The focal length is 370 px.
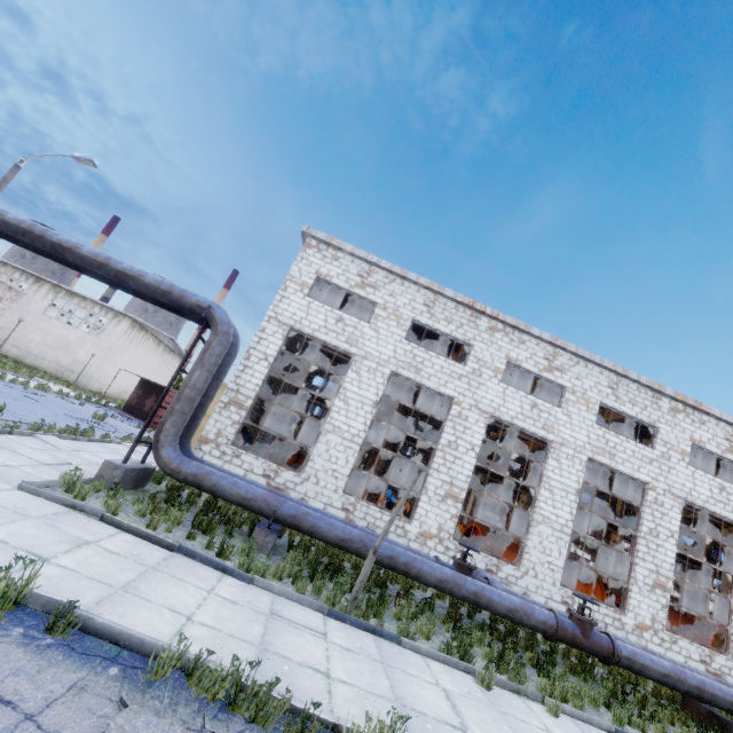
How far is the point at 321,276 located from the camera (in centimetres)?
1568

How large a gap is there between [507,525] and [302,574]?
2927 cm

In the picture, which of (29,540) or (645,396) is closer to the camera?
(29,540)

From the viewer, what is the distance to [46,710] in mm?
2803

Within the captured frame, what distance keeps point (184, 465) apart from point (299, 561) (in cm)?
365

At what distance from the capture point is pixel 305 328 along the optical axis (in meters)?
15.0

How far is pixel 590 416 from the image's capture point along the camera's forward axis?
51.9ft

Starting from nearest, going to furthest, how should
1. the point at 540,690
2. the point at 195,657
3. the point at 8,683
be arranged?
the point at 8,683 → the point at 195,657 → the point at 540,690

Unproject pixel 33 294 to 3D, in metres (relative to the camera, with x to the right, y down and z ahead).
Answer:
(-31.12, -6.70, 34.28)

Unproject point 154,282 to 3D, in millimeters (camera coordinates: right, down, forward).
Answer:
(-5842, -2315, 10078)

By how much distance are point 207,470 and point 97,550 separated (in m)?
3.61

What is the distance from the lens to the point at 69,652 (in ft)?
11.3

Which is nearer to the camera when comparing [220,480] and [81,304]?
[220,480]

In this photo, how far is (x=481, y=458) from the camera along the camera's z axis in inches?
1273

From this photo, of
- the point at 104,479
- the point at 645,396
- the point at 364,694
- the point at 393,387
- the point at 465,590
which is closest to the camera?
the point at 364,694

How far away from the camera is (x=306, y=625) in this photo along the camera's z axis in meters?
5.91

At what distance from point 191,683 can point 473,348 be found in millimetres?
14348

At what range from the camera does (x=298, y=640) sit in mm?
5465

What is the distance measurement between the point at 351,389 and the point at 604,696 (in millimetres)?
10971

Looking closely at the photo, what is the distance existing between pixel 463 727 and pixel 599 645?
671 cm

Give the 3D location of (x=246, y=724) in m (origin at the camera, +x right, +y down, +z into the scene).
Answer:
(-1.12, 3.35, 3.43)

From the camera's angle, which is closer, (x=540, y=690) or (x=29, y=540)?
(x=29, y=540)

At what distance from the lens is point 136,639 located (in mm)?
3822
